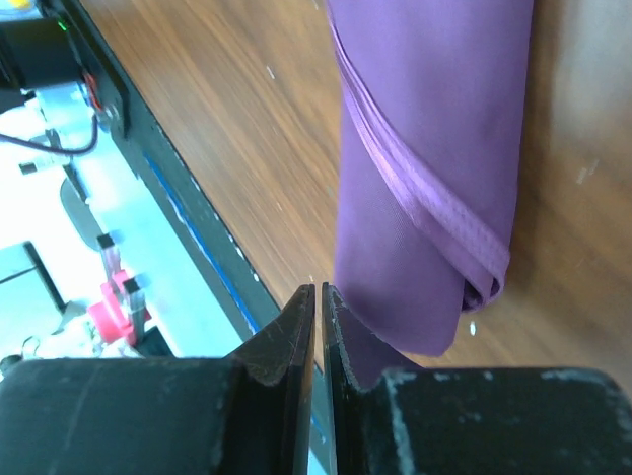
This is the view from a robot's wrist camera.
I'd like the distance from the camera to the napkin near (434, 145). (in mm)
106 millimetres

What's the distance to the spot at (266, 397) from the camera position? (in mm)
43 millimetres

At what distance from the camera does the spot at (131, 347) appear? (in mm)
988 millimetres

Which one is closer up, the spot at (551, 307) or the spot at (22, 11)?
The spot at (551, 307)

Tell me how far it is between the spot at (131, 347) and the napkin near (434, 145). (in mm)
1053 millimetres

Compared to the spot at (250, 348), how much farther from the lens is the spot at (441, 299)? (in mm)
41 millimetres

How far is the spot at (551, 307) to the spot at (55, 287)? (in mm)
2515 millimetres

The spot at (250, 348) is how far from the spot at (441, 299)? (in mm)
68 millimetres

